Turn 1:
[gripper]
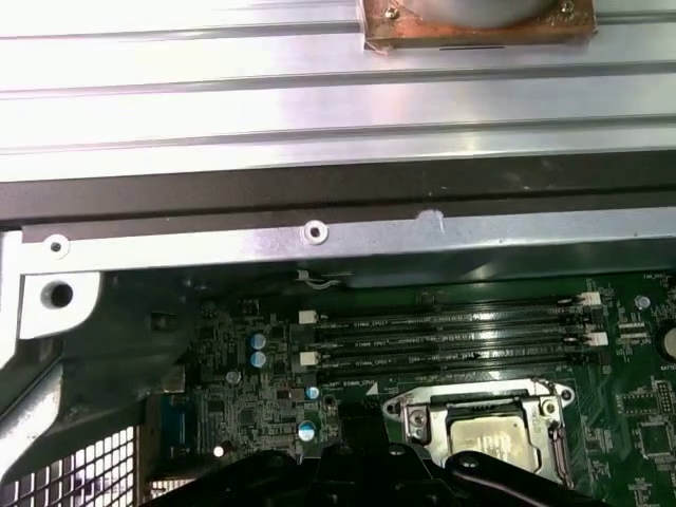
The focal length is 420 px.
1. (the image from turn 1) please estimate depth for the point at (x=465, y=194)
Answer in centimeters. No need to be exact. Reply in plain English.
The point at (x=465, y=194) sits about 8 centimeters away.
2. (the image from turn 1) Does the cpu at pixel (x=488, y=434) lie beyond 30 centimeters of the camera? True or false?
false
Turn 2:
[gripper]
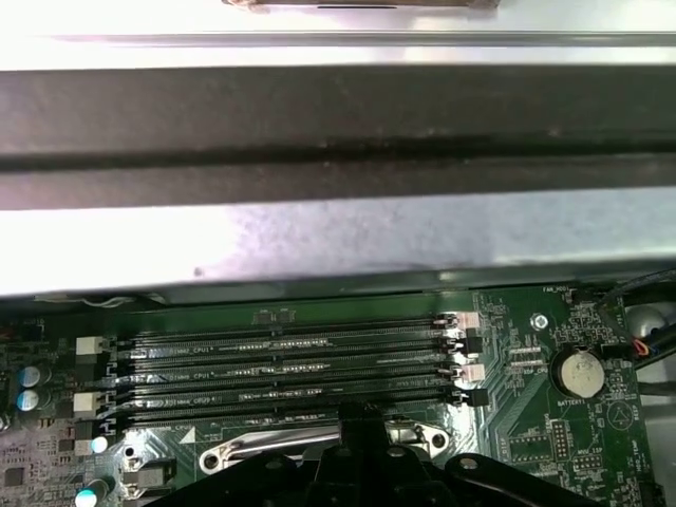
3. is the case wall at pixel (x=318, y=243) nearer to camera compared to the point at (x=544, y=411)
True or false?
true
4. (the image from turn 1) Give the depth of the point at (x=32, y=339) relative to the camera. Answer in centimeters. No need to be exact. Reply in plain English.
Approximately 8 centimeters.
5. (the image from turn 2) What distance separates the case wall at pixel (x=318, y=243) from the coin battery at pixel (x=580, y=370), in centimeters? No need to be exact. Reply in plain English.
The distance is about 19 centimeters.
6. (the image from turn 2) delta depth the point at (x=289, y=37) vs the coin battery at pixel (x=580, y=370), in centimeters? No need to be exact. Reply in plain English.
Approximately 4 centimeters.
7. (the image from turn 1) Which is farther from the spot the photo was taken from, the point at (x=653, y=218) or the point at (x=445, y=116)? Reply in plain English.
The farther one is the point at (x=445, y=116).
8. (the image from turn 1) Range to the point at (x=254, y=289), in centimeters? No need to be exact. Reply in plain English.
Estimated at 20 centimeters.
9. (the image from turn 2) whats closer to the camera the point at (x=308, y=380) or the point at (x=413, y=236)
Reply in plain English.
The point at (x=413, y=236) sits closer.
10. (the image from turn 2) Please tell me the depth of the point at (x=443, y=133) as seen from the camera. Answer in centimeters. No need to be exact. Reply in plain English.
4 centimeters.
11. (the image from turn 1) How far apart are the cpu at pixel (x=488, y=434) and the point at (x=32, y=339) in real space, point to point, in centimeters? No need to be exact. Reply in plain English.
About 20 centimeters.
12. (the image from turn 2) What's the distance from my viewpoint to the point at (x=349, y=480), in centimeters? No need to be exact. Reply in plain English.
I'd say 9 centimeters.
